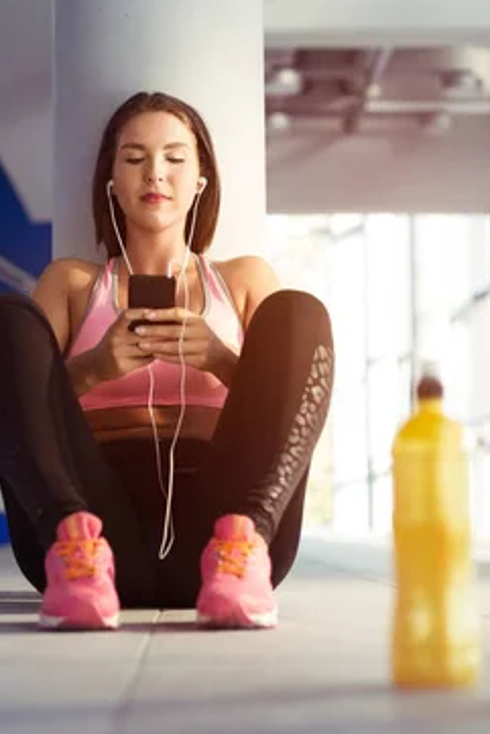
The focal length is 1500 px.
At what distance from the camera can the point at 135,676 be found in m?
1.27

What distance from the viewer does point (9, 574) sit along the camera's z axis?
9.55 feet

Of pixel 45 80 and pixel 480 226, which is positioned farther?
pixel 480 226

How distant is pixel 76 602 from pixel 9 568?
1.60 meters

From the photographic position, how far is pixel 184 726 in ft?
3.33

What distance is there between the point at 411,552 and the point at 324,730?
0.23 metres

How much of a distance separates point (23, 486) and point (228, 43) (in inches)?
44.6

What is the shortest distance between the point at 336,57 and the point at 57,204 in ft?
17.7

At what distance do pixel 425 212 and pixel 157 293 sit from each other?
23.8 feet

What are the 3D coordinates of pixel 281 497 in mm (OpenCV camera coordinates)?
(41, 147, 1704)

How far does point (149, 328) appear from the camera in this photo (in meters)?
1.94

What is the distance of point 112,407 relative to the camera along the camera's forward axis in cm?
203

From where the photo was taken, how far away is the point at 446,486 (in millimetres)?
1164

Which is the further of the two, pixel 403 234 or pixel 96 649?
pixel 403 234

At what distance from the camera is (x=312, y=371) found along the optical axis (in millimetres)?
1733

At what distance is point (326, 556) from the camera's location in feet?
14.7

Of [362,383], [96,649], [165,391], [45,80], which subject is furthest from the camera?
[362,383]

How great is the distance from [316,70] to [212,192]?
567 cm

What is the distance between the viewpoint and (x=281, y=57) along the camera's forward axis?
7627 mm

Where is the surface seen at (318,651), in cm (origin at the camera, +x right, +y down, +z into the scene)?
(7, 28, 147)

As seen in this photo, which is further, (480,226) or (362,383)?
(362,383)

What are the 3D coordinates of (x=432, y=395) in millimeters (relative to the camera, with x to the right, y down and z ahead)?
(140, 21, 1126)

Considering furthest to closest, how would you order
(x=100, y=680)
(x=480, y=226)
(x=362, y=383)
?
(x=362, y=383) > (x=480, y=226) > (x=100, y=680)
